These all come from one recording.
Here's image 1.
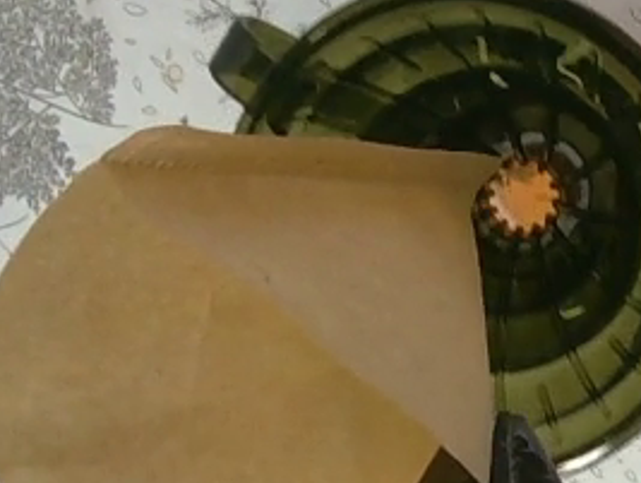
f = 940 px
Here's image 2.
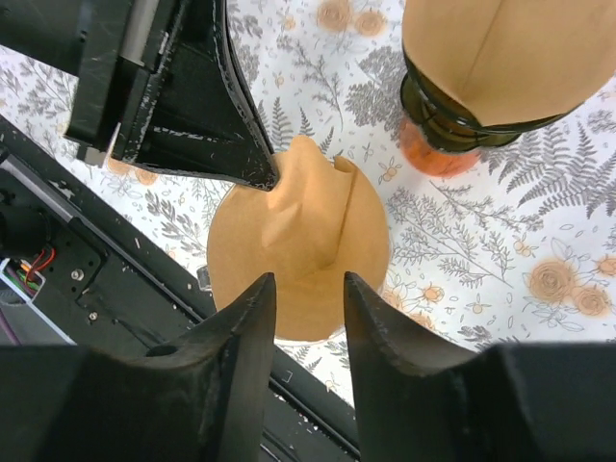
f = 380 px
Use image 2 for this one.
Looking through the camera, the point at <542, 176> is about thirty-eight centimetres away.
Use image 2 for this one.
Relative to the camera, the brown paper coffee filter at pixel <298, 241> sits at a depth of twenty-four centimetres.
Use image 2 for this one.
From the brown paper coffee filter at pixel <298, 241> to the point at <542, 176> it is twenty-nine centimetres.
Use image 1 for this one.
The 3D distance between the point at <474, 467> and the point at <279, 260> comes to five centimetres.
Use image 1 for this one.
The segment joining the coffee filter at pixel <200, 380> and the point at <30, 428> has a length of three centimetres.
